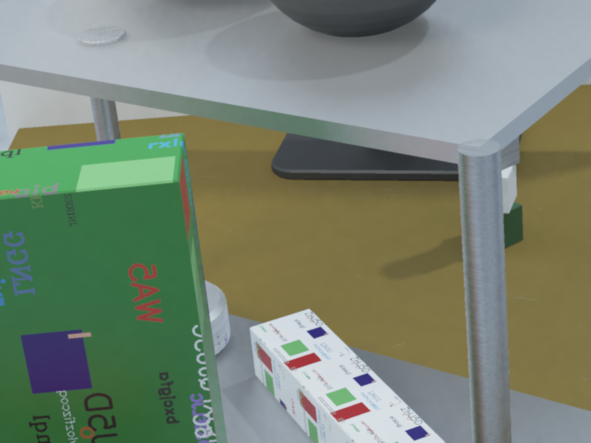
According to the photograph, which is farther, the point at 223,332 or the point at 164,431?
the point at 223,332

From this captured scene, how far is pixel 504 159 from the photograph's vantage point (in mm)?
1165

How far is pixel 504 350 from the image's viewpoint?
2.143ft

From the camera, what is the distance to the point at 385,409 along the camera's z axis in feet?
3.006

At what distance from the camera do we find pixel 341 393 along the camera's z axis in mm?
937

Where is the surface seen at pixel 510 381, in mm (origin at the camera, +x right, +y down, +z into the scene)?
(146, 109, 1019)

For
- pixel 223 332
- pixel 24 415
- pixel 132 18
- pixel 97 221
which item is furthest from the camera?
pixel 223 332

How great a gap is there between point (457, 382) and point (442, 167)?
34.5 cm

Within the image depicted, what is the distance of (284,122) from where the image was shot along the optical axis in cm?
67.1

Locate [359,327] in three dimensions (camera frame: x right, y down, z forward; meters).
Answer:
(0.047, 0.078, 1.102)

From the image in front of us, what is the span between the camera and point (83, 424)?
677mm

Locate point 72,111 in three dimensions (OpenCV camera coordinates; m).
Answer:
(-0.224, -0.110, 1.509)

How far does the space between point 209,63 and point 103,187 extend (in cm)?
13.2

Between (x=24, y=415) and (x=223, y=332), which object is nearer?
(x=24, y=415)

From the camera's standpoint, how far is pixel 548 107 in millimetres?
666

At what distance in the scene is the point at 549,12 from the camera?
75.5 cm

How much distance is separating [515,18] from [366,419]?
28.0 centimetres

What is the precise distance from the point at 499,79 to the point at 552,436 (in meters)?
0.335

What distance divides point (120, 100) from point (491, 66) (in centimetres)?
17.9

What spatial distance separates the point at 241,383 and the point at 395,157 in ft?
1.231

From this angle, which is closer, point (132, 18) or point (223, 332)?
point (132, 18)

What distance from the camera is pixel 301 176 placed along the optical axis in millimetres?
1338

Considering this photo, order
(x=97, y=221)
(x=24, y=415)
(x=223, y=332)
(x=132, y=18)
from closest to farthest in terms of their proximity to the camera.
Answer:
(x=97, y=221), (x=24, y=415), (x=132, y=18), (x=223, y=332)
